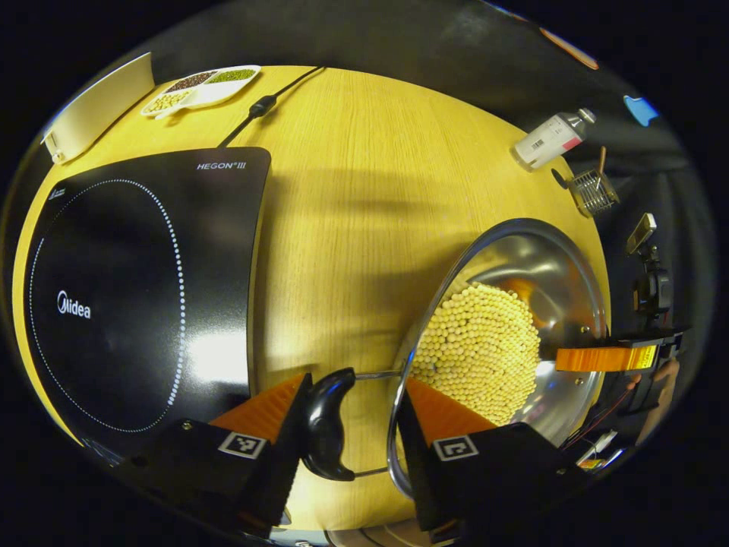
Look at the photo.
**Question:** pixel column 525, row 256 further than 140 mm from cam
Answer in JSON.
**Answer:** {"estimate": true}

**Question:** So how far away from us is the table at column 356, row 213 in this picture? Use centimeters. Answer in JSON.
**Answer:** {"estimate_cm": 18.6}

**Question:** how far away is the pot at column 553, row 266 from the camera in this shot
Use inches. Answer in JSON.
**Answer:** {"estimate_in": 6.9}

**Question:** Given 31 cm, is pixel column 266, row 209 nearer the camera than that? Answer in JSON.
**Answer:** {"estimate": true}

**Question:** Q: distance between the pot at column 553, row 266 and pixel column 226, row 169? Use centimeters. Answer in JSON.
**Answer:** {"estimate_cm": 27.3}

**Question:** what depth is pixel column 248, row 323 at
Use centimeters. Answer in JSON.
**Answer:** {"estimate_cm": 11.1}

